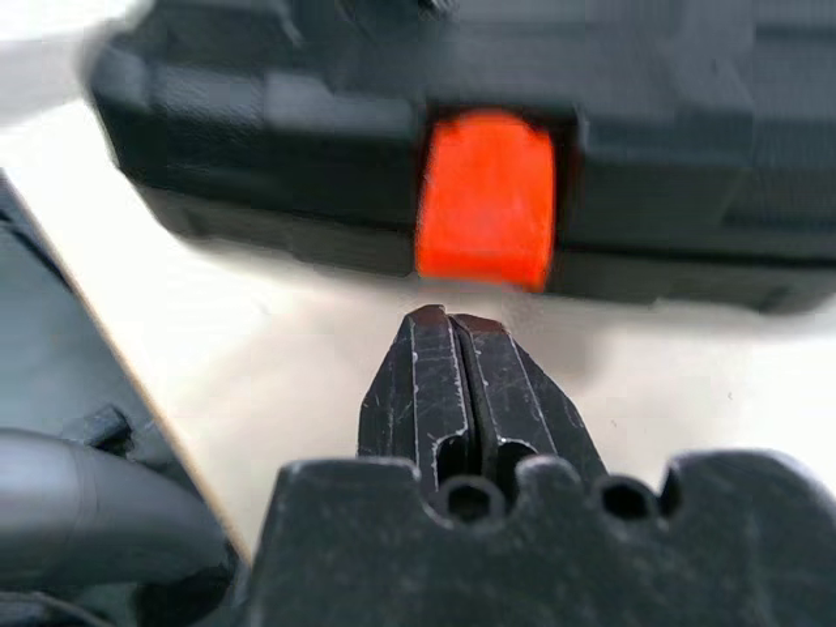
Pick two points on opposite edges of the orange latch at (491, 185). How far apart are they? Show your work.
True size ≈ 3.7 cm
Opposite edges: (479, 281), (501, 112)
Apparent size = √((501 − 479)² + (281 − 112)²) = 170 px
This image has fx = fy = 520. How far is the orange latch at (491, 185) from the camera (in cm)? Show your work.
Distance = focal length × true size ÷ apparent size = 520 × 3.7 ÷ 170 = 11.3 cm
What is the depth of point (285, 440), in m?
0.141
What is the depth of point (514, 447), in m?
0.062
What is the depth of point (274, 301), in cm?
16.7
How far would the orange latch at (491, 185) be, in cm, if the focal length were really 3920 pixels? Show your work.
Distance = focal length × true size ÷ apparent size = 3920 × 3.7 ÷ 170 = 85.3 cm
